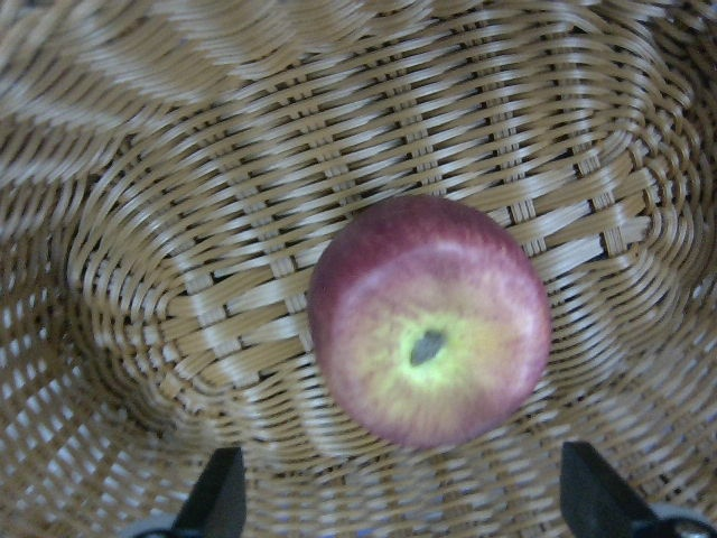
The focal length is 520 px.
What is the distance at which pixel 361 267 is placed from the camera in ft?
0.468

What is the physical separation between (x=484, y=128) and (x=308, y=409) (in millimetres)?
134

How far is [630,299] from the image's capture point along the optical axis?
0.733ft

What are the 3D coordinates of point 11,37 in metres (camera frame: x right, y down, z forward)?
(-0.081, -0.054, 0.119)

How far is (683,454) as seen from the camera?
0.682ft

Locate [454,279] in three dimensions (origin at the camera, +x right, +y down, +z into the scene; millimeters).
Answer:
(25, 3, 138)

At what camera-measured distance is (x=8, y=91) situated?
0.433 ft

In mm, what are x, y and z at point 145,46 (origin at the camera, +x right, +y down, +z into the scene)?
(-60, -62, 145)

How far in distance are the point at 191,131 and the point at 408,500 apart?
0.170m

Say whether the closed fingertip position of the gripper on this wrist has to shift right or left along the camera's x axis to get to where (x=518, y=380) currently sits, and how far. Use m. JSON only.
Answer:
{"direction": "right", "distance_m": 0.033}

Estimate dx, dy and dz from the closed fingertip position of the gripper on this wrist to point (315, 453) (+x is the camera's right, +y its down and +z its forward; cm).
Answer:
(-3.1, 2.2, 6.5)

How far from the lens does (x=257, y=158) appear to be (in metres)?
0.191

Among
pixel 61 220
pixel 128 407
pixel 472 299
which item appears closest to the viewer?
pixel 472 299

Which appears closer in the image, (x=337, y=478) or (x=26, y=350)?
(x=26, y=350)

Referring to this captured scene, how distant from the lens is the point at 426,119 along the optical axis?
19.1 centimetres

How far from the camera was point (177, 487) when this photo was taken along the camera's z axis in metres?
0.218

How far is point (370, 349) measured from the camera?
14.2 cm

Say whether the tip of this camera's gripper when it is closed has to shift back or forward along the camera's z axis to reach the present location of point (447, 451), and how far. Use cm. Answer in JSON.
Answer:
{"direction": "forward", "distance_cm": 6.7}

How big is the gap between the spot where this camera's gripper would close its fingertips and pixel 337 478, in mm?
77

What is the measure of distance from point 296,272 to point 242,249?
0.073 ft

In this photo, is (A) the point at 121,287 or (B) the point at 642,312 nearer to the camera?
(A) the point at 121,287

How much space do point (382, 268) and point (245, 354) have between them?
0.096m

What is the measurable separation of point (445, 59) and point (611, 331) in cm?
13.6

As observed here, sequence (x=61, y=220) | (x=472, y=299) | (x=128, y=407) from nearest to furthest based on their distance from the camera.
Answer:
(x=472, y=299) < (x=61, y=220) < (x=128, y=407)

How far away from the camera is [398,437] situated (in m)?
0.151

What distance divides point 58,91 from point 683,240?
234mm

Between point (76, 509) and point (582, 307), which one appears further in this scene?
point (582, 307)
